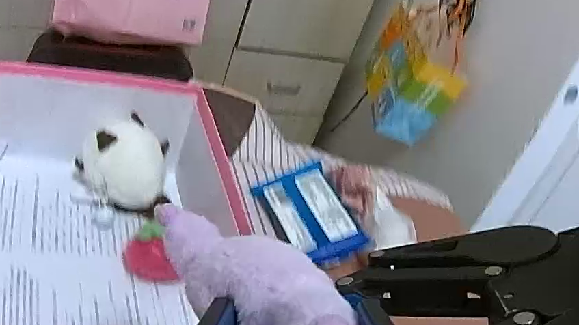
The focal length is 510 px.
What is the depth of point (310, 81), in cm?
142.2
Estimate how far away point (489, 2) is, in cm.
95.8
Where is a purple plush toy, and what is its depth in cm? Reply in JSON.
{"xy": [264, 289], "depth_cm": 14.0}
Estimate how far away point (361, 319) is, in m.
0.133
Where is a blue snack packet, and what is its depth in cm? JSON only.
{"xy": [309, 216], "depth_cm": 52.1}
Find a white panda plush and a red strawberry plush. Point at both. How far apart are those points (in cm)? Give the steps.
White panda plush: pixel (124, 164), depth ≈ 43.2 cm
Red strawberry plush: pixel (147, 256), depth ≈ 40.0 cm
Gap across the image ≈ 8.3 cm
Depth gap = 43.2 - 40.0 = 3.2 cm
Total distance = √(gap across the image² + depth gap²) = √(8.3² + 3.2²) = 8.9 cm
